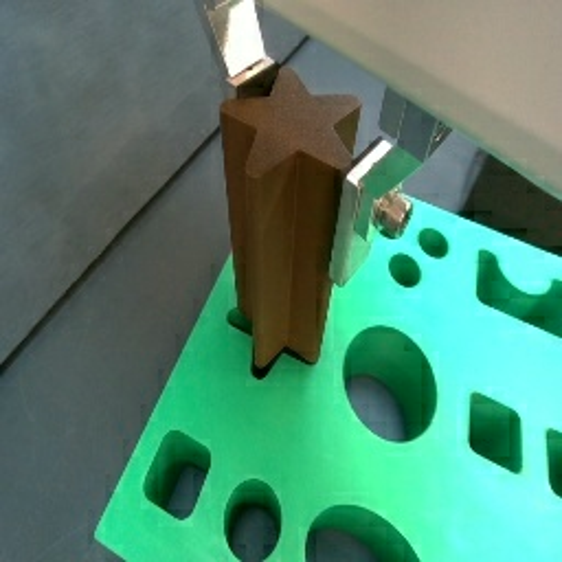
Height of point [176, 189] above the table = 0in
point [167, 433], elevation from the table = 2in
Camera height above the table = 9in
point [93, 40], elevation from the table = 3in
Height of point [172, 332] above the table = 0in
